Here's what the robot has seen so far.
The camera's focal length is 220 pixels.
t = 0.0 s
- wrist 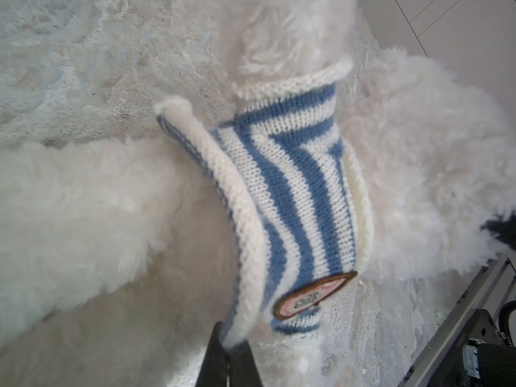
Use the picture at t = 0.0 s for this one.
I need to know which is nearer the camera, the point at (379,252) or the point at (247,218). the point at (247,218)
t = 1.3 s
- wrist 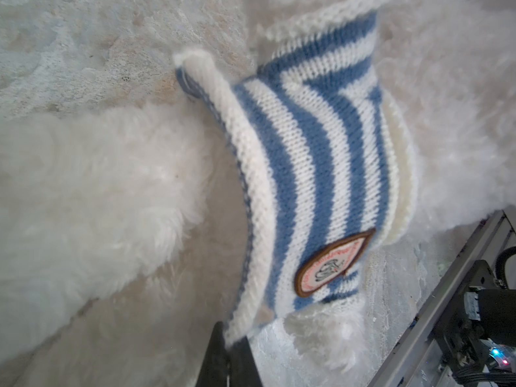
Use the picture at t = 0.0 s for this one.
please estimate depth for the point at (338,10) about 89 mm
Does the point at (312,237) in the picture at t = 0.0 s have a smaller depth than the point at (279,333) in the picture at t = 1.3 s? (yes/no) yes
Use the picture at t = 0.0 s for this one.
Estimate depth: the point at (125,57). about 202 mm
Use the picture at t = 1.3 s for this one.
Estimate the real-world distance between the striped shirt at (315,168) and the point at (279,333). about 154 mm
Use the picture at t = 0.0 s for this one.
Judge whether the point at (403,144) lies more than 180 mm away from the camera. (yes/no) no
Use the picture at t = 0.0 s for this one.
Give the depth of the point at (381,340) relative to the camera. about 259 mm
